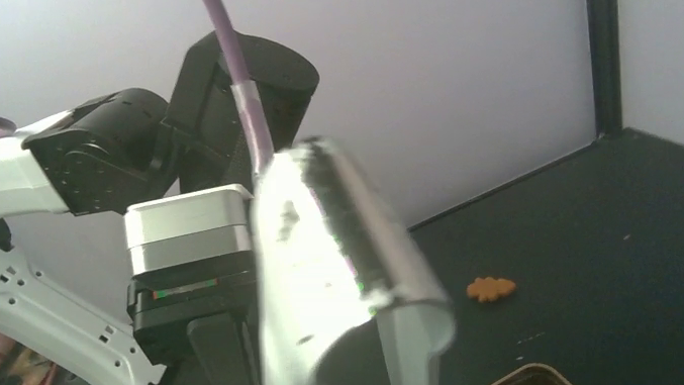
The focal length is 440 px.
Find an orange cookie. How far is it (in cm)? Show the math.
Location: (488, 288)
Edges: (467, 289), (514, 289)
Size in the image = 514 - 467 = 47 px
Real size ~ 5.5 cm
Distance = focal length * real size / size in the image = 440 * 5.5 / 47 = 51.5 cm
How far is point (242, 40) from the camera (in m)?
0.235
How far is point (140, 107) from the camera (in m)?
0.278
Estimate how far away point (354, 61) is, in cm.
66.5
